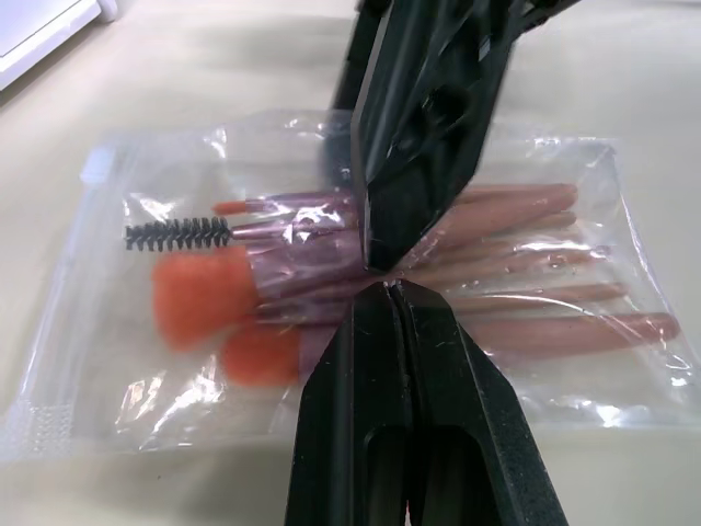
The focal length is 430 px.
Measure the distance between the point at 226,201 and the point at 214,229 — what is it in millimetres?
15

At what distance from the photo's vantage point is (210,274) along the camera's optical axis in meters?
0.10

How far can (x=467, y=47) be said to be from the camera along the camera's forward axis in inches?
3.10

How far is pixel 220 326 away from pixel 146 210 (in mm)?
48

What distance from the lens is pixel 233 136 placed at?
14.0cm

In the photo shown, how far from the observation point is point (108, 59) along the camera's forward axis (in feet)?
0.63

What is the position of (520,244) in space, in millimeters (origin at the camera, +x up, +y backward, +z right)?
(4, -111, 44)

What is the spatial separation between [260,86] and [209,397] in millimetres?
125

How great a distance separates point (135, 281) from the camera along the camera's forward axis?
0.11 metres

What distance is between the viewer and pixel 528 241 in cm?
11.2

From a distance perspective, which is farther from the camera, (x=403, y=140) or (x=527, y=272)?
(x=527, y=272)

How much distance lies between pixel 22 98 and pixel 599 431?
0.23 metres

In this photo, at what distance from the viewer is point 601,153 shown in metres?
0.14

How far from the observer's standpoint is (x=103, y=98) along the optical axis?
173 millimetres

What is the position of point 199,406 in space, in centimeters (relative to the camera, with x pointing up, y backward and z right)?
(-3.1, -9.3, -3.2)

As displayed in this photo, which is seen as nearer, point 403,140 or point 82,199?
point 403,140

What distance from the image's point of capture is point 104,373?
3.93 inches

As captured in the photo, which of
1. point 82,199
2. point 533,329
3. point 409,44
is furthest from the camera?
point 82,199

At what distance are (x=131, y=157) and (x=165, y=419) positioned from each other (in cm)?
8.7

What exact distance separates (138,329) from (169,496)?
0.128ft

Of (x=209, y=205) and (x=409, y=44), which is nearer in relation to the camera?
(x=409, y=44)

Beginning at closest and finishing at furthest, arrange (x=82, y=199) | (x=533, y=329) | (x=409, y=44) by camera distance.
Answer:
1. (x=409, y=44)
2. (x=533, y=329)
3. (x=82, y=199)

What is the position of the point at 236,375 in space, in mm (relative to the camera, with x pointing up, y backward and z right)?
(-25, -95, -25)
